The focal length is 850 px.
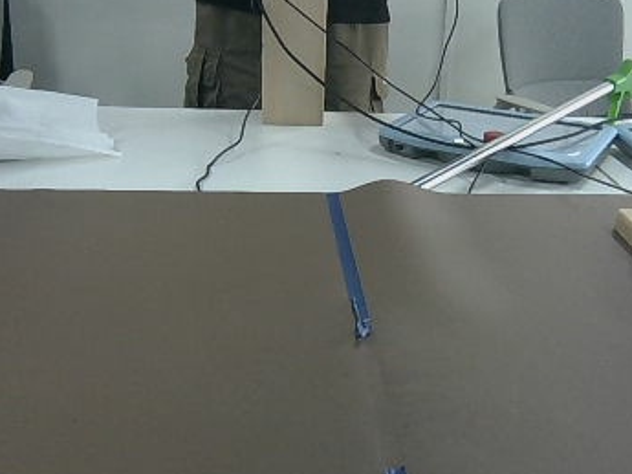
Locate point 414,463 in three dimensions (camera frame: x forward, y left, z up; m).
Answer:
(0.380, -0.044, -0.100)

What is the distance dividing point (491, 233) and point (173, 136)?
2.259 ft

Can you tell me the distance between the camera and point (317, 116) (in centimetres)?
128.9

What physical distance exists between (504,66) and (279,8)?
1.110 meters

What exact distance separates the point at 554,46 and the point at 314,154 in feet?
4.250

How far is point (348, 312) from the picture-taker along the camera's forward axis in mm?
514

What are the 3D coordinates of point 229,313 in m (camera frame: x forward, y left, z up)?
(0.508, 0.050, -0.045)

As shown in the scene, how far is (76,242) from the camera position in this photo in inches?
23.62

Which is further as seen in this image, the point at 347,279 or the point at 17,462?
the point at 347,279

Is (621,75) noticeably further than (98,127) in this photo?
Yes

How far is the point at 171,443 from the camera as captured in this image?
0.392m

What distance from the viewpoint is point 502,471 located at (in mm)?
376

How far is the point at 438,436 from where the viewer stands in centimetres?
39.8

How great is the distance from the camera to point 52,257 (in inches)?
22.69

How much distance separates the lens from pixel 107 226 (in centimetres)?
62.9

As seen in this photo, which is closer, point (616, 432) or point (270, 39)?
point (616, 432)

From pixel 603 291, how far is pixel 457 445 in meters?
0.203

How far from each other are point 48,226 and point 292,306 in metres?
0.214

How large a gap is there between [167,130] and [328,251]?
0.711 meters

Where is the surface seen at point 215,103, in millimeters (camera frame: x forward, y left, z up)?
(1674, 196, 262)

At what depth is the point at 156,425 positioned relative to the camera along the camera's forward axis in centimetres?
40.5

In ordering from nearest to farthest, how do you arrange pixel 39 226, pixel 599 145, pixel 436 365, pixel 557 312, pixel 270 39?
1. pixel 436 365
2. pixel 557 312
3. pixel 39 226
4. pixel 599 145
5. pixel 270 39

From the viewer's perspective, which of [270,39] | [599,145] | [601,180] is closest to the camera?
[601,180]
